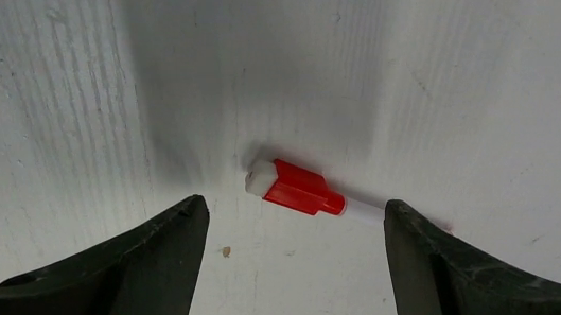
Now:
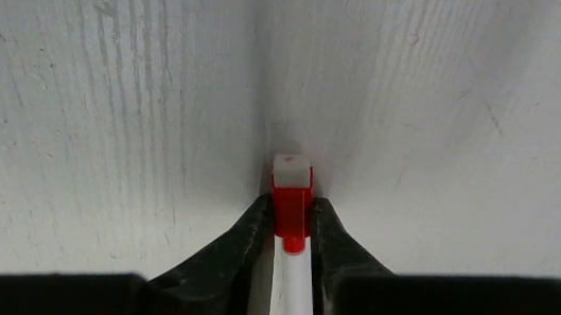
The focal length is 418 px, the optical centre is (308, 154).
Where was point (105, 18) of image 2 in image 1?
[57, 25]
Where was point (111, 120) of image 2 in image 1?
[74, 120]
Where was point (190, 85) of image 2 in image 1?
[143, 80]
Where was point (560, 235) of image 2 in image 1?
[502, 187]
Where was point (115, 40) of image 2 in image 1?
[69, 45]
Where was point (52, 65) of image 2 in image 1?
[13, 74]
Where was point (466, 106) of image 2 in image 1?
[394, 74]
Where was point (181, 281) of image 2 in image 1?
on the gripper
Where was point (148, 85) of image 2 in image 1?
[105, 84]
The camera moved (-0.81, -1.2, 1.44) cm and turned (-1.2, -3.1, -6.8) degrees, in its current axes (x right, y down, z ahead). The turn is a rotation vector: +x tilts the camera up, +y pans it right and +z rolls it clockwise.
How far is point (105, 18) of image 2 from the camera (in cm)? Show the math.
Match in image 1: (57, 25)
Lens distortion: small
With the camera's turn undone = (57, 25) rotated by (1.2, 3.1, 6.8) degrees = (102, -8)
Parallax in y = -8 − 18 = -26 px
Pixels from centre = -8 − 154 = -162 px
Depth = (focal length × move down − pixels from centre × move ahead) ÷ parallax = (418 × (-1.2) − (-162) × 1.44) ÷ (-26) = (-501.6 − (-233.28)) ÷ (-26) = -268.32 ÷ (-26) = 10.3 cm
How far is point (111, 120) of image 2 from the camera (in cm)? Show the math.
Match in image 1: (74, 120)
Lens distortion: small
With the camera's turn undone = (74, 120) rotated by (1.2, 3.1, 6.8) degrees = (108, 87)
Parallax in y = 87 − 120 = -33 px
Pixels from centre = 87 − 154 = -67 px
Depth = (focal length × move down − pixels from centre × move ahead) ÷ parallax = (418 × (-1.2) − (-67) × 1.44) ÷ (-33) = (-501.6 − (-96.48)) ÷ (-33) = -405.12 ÷ (-33) = 12.3 cm
